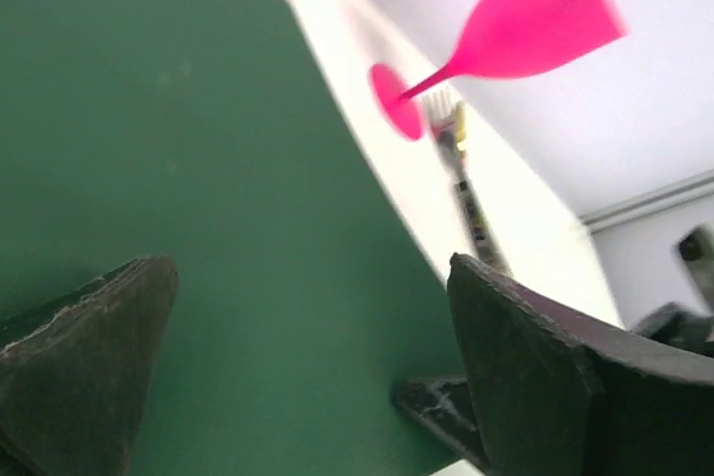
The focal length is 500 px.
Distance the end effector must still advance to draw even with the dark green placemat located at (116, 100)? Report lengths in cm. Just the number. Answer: 7.5
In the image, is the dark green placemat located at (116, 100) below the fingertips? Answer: no
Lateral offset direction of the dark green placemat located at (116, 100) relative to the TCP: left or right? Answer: left
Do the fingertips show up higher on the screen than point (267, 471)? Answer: yes
